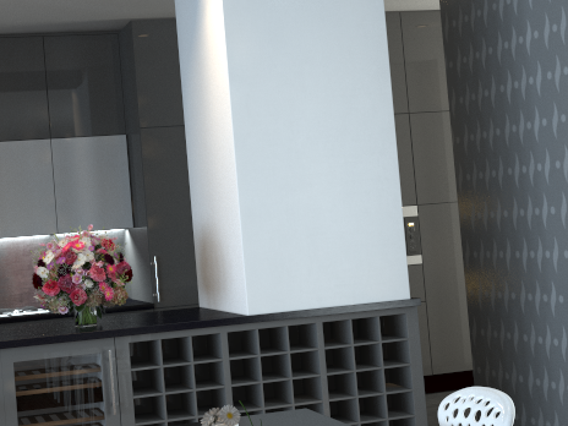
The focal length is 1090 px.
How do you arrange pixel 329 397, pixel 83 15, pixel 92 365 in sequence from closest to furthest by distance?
pixel 92 365 → pixel 329 397 → pixel 83 15

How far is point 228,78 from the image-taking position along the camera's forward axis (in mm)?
5738

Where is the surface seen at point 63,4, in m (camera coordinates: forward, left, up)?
(7.18, 1.49, 1.41)

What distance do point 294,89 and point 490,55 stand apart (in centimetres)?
153

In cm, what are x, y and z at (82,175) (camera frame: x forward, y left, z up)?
(813, 153, 28)

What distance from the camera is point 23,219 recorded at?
7963 mm

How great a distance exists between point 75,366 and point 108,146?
3.04 meters

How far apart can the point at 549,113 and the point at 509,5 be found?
2.42ft

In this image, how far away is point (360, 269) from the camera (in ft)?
19.5

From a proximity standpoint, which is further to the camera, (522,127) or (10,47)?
(10,47)

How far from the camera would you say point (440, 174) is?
8652mm

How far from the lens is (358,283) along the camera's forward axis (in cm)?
594

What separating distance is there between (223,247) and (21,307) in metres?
2.86

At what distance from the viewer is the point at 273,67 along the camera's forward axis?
19.1 feet

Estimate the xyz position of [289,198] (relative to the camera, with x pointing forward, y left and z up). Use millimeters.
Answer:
(5823, -27, 76)

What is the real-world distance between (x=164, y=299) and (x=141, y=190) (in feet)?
2.69

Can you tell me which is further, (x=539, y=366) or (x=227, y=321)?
(x=539, y=366)

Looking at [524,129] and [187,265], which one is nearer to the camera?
[524,129]

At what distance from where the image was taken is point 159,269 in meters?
7.87

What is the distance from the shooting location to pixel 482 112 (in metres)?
6.90

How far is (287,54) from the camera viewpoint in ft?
19.2

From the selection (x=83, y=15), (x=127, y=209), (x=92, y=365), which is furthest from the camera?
(x=127, y=209)

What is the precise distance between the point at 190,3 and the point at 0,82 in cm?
226
